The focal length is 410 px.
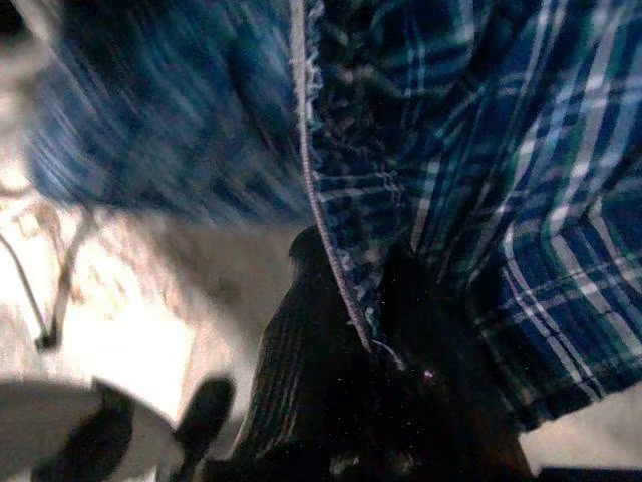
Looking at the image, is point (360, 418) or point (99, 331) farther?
point (99, 331)

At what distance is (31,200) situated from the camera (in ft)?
2.813

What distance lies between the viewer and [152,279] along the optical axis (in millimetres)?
759

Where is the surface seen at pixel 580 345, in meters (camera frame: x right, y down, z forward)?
(0.055, 0.023, 0.086)

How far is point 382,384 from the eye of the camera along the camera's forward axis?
2.21 inches

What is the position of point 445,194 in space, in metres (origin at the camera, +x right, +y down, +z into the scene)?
(0.030, -0.010, 0.098)

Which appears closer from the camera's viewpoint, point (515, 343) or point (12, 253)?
point (515, 343)

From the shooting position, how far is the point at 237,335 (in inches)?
27.69

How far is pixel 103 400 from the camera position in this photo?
1.256ft

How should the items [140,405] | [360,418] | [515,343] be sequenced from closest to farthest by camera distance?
[360,418], [515,343], [140,405]

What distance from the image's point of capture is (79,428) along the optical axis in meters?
0.350

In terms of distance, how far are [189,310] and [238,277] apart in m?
0.105

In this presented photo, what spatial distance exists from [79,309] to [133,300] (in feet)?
0.340

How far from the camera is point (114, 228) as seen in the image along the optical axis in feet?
2.664

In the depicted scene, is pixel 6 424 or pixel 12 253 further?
pixel 12 253

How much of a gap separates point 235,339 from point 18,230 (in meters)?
0.529

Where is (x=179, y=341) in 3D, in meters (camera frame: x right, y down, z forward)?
(-0.250, 0.184, 0.709)

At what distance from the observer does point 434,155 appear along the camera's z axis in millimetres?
98

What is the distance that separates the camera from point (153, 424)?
1.469 ft

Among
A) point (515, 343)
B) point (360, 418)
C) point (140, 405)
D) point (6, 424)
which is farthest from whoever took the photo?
point (140, 405)

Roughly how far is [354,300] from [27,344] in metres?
0.882

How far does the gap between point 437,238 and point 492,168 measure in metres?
0.021

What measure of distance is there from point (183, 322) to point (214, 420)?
18.0 cm
